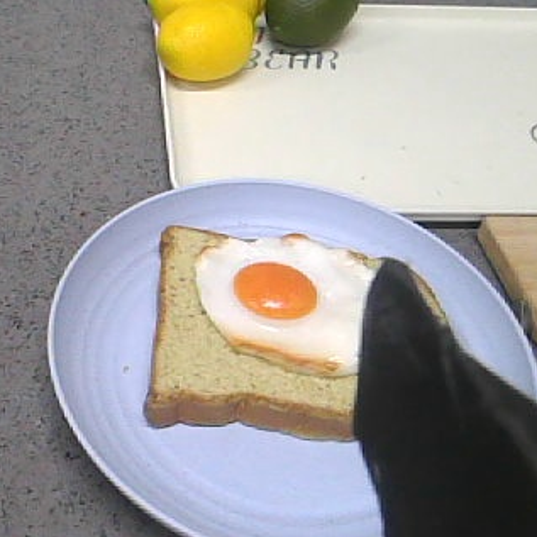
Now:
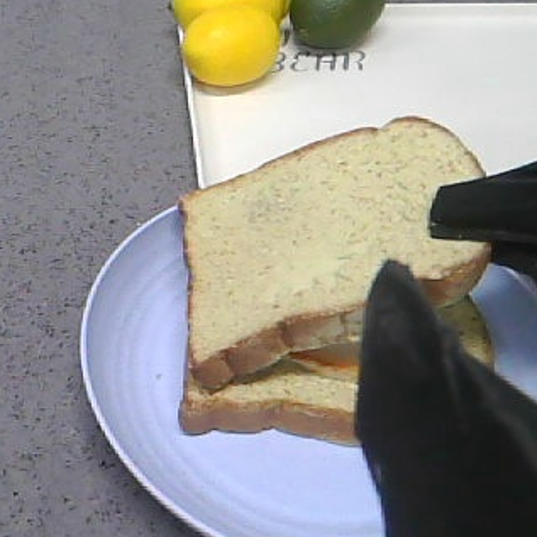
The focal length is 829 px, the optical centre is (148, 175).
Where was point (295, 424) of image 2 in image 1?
[259, 417]
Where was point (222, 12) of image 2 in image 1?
[197, 8]
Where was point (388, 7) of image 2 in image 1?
[362, 7]
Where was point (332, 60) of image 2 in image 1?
[306, 58]
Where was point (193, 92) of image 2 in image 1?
[167, 86]
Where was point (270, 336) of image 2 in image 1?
moved
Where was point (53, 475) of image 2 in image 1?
[17, 466]
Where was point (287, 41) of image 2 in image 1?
[261, 38]
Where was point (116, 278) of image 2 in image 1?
[85, 270]
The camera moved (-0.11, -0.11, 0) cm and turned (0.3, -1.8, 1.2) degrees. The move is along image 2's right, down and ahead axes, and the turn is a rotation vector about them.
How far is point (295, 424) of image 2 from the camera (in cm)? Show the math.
Match in image 1: (259, 417)
Lens distortion: small
Corrected for the turn = (259, 417) rotated by (-0.3, 1.8, -1.2) degrees = (291, 420)
Shift in x = 291 − 295 = -4 px, too small to triangulate
Estimated depth ≈ 37.1 cm
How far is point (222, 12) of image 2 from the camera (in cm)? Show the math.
Match in image 1: (197, 8)
Lens distortion: small
Corrected for the turn = (197, 8) rotated by (-0.3, 1.8, -1.2) degrees = (220, 11)
Shift in x = 220 − 222 = -2 px, too small to triangulate
Estimated depth ≈ 58.8 cm
